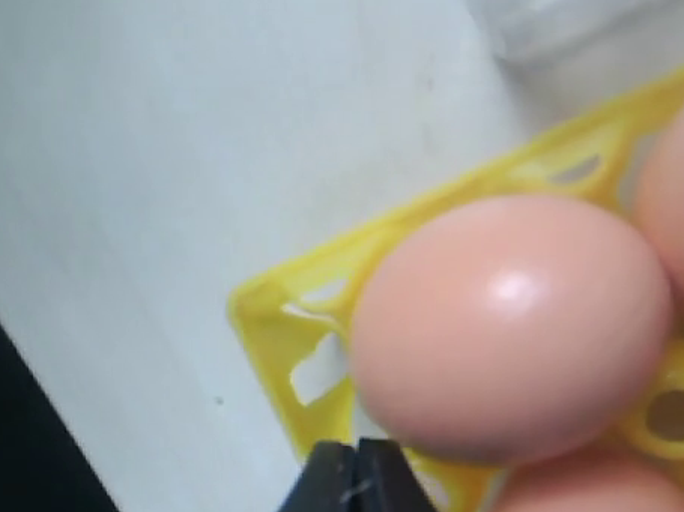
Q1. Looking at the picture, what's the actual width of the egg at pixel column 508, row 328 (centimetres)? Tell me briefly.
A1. The real width of the egg at pixel column 508, row 328 is roughly 4.9 cm.

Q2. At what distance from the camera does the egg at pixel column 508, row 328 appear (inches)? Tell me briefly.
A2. The camera is separated from the egg at pixel column 508, row 328 by 4.1 in.

